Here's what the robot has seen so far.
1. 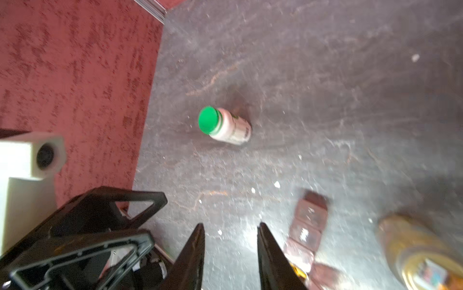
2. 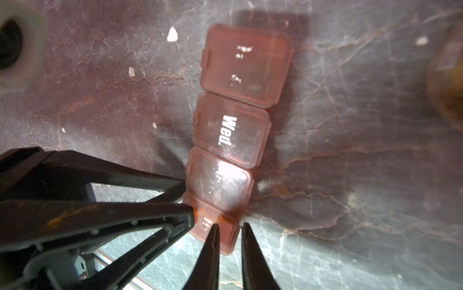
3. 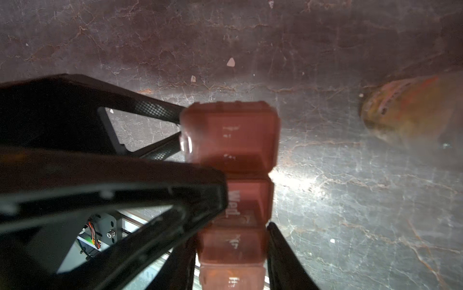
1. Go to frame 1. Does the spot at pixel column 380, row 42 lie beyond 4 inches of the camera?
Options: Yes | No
Yes
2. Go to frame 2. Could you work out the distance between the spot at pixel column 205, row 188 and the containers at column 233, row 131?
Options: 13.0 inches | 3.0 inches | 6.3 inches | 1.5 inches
1.5 inches
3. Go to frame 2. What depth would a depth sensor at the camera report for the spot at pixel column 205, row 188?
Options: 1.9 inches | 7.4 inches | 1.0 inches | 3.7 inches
3.7 inches
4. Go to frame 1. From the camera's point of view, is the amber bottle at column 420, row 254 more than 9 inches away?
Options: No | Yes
No
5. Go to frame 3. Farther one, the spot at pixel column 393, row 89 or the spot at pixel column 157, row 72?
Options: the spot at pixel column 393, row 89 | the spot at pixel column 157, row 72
the spot at pixel column 157, row 72
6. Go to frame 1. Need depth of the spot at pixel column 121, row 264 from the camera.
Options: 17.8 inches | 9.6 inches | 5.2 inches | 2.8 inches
5.2 inches
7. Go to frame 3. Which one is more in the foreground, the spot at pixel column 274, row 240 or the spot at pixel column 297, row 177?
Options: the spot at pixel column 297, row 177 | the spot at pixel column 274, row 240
the spot at pixel column 274, row 240
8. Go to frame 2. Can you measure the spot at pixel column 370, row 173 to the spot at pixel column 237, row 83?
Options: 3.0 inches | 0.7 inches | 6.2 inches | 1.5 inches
3.0 inches
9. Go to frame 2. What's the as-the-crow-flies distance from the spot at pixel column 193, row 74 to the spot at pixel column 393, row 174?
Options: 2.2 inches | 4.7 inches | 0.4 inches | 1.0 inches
4.7 inches
